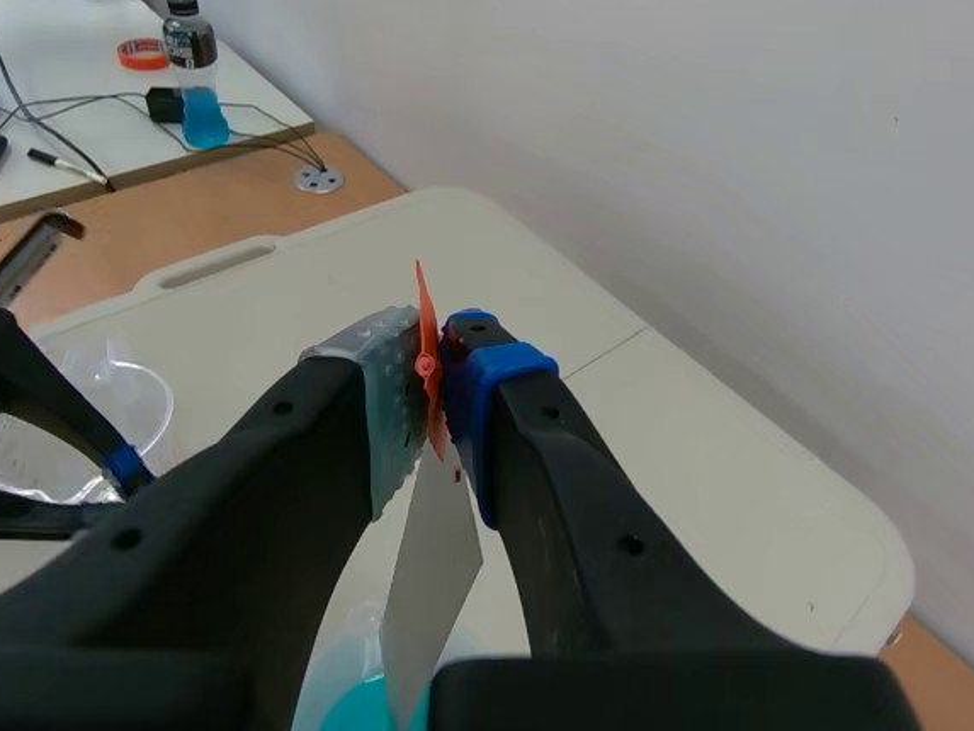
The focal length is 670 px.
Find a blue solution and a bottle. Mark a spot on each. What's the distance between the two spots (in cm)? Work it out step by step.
Blue solution: pixel (206, 131), depth ~ 103.7 cm
Bottle: pixel (187, 33), depth ~ 91.6 cm
Offset in the image plane ~ 10.7 cm
Depth offset = 103.7 - 91.6 = 12.1 cm
Distance = sqrt(offset in the image plane**2 + depth offset**2) = sqrt(10.7**2 + 12.1**2) = 16.2 cm
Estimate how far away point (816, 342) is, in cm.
63.3
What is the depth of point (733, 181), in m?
0.630
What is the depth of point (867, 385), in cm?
61.1
